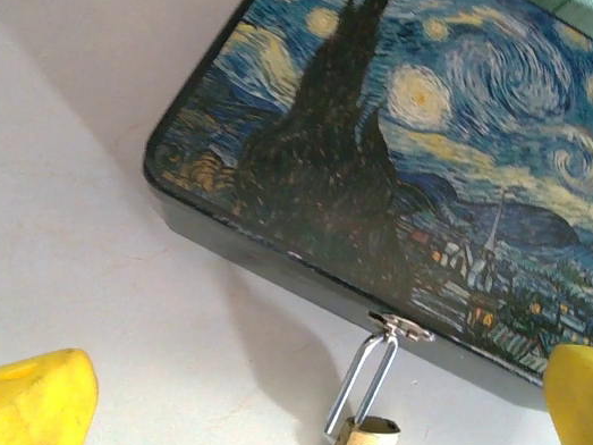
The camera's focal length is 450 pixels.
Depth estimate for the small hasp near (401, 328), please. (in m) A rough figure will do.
Roughly 0.18m

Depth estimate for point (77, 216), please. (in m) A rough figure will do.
Roughly 0.23m

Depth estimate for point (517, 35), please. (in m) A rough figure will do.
Roughly 0.21m

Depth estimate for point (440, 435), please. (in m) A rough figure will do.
Roughly 0.25m

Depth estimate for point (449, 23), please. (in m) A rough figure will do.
Roughly 0.20m

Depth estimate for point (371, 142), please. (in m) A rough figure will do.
Roughly 0.18m

